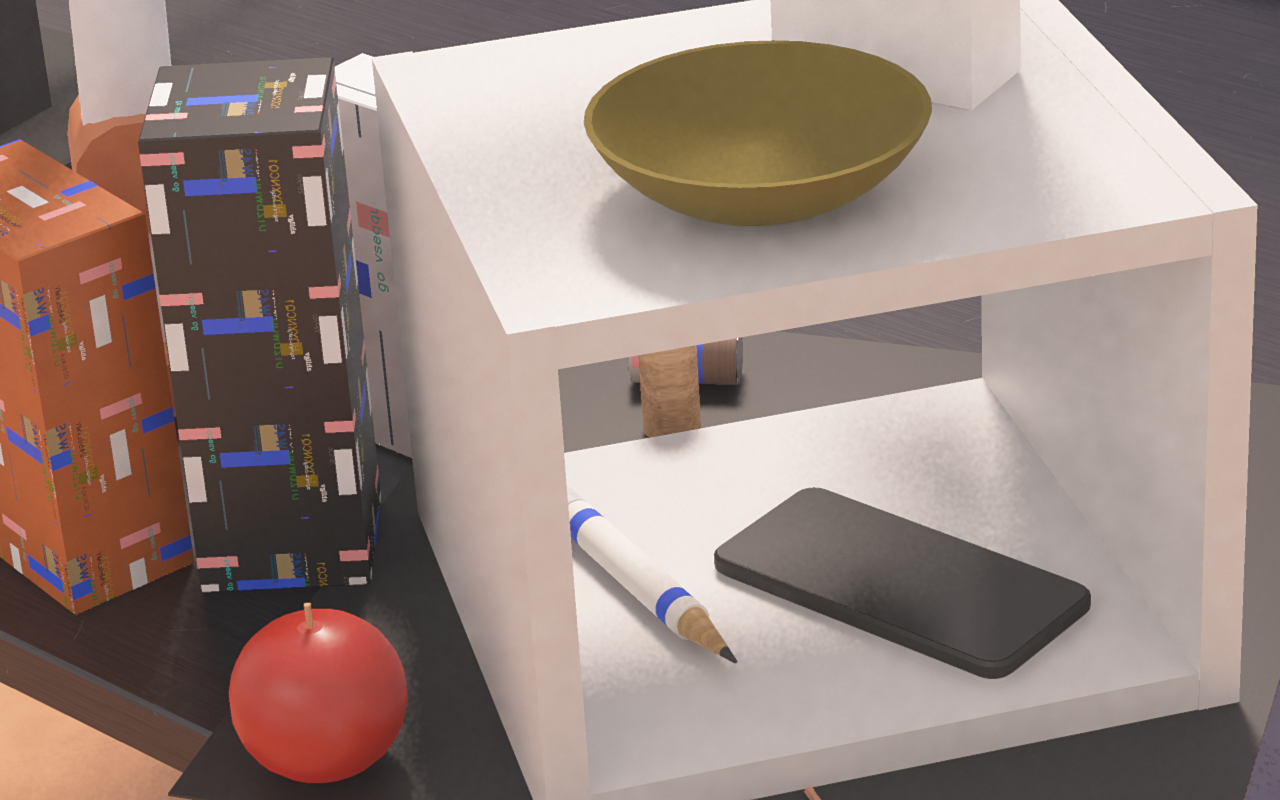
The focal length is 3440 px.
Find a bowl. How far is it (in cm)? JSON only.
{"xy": [758, 128], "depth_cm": 129.7}
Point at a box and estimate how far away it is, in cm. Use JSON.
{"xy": [263, 322], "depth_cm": 138.6}
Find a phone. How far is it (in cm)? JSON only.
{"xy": [904, 582], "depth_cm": 138.0}
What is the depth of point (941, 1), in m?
1.300
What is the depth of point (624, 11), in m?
1.970
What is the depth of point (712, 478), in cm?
147.6
